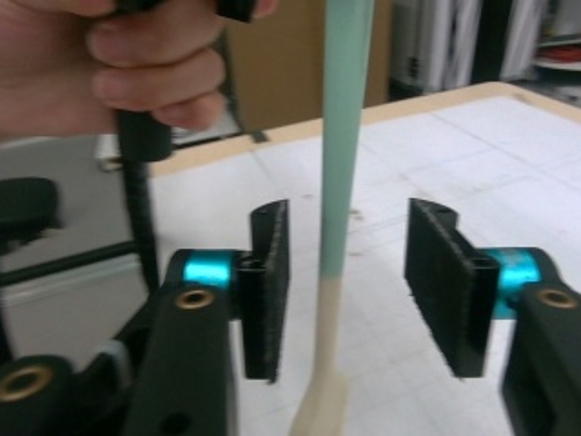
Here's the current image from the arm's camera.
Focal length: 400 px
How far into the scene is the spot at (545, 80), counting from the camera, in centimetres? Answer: 250.8 cm from the camera.
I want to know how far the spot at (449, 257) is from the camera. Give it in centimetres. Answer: 8.1 cm from the camera.
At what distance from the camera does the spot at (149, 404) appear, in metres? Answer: That's 0.047 m.
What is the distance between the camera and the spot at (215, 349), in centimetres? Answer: About 5.6 cm.
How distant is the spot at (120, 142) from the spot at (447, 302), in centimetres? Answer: I'd say 14.6 cm.
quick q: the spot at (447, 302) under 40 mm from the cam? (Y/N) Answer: N
